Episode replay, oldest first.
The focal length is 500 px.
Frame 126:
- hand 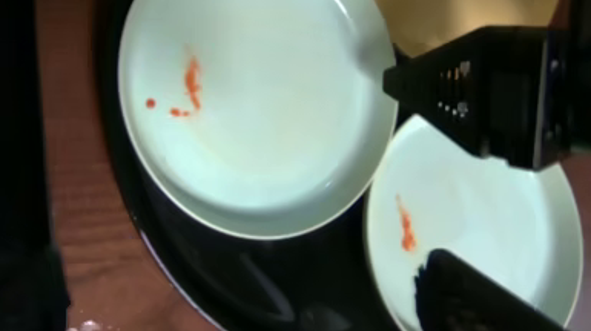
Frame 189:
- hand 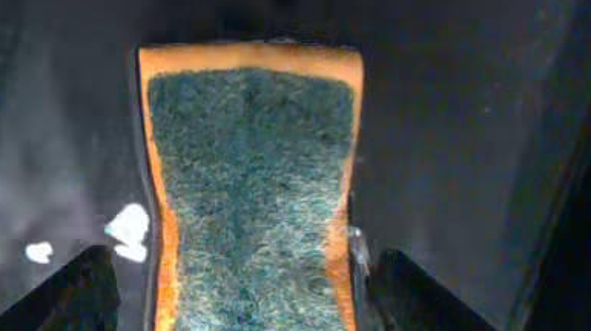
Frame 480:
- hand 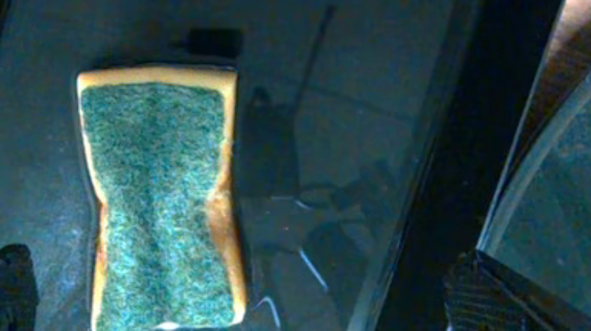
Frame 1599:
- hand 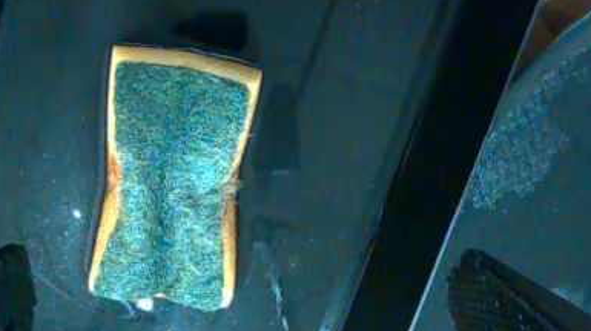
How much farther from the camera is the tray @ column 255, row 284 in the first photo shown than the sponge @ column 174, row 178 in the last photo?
12.0 cm
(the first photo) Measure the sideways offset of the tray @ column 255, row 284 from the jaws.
Right by 0.7 cm
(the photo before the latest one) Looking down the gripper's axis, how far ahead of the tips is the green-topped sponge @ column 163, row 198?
~6.4 cm
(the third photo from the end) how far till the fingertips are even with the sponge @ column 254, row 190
~2.0 cm
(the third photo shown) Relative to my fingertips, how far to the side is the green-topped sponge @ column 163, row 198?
Left by 2.6 cm
